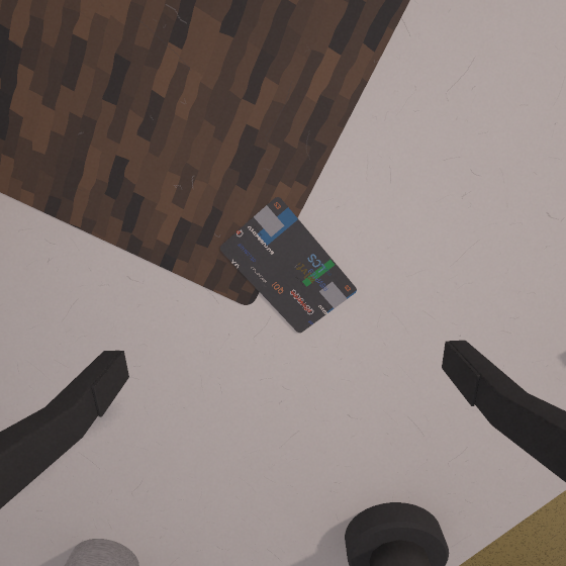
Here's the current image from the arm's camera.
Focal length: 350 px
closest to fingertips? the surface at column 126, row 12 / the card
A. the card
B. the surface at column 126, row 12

A

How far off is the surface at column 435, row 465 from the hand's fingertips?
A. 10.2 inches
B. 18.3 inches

A

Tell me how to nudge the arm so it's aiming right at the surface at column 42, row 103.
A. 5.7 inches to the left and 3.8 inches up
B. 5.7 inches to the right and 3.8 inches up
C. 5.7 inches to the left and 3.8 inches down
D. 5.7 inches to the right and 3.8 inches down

A

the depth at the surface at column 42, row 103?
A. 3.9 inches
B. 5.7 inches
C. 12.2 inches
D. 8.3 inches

D

